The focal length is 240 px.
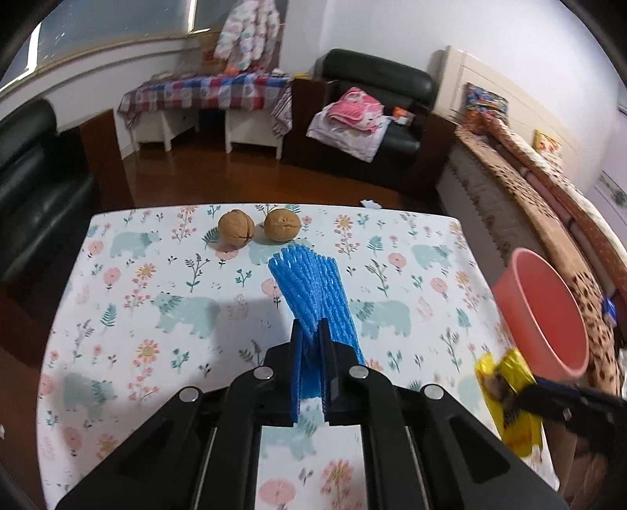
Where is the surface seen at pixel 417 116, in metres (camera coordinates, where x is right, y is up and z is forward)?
(0.646, 0.911, 1.160)

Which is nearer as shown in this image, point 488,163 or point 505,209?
point 505,209

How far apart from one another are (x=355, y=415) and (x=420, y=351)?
0.513ft

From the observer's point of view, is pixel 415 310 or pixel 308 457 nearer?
pixel 308 457

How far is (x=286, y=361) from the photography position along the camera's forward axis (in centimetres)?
9.0

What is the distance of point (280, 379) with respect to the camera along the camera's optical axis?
8.0cm

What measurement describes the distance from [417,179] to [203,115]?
1741mm

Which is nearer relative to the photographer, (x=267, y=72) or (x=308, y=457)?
(x=308, y=457)

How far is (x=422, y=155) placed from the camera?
3.729 ft

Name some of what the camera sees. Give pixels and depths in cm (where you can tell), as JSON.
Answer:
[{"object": "blue foam net sleeve", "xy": [314, 290]}, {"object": "black sofa", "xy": [28, 188]}, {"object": "floral tablecloth", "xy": [137, 294], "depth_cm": 18.5}]

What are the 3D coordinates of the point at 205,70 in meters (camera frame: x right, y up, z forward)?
(-0.760, 1.399, 1.178)

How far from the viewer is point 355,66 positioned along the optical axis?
48.53 inches

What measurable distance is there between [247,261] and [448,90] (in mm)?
1941

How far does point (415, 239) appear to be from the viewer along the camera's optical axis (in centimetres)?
28.9

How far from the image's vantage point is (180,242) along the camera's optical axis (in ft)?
0.760

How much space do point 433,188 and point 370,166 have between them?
414 mm

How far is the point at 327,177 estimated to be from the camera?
1.353 m

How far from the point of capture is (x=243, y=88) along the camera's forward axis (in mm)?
1051
